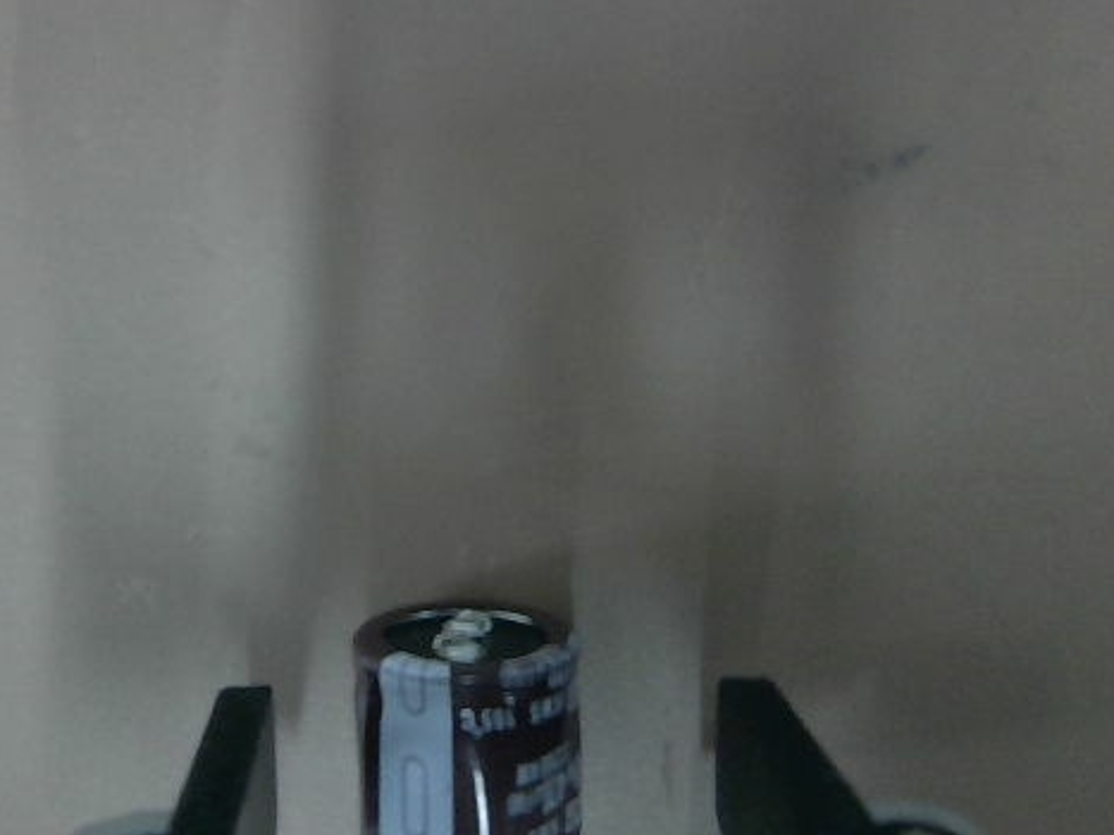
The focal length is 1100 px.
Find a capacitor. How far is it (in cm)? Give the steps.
Pixel: (463, 685)
Opposite edges: (364, 762), (578, 755)
Span in pixels = √((578 - 364)² + (762 - 755)²) = 214 px
Actual span ≈ 2.7 cm
Distance from the camera = focal length · actual span / span in pixels = 1100 · 2.7 / 214 = 13.9 cm
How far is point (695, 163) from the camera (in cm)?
15.6
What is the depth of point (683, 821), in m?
0.161
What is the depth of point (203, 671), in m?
0.166
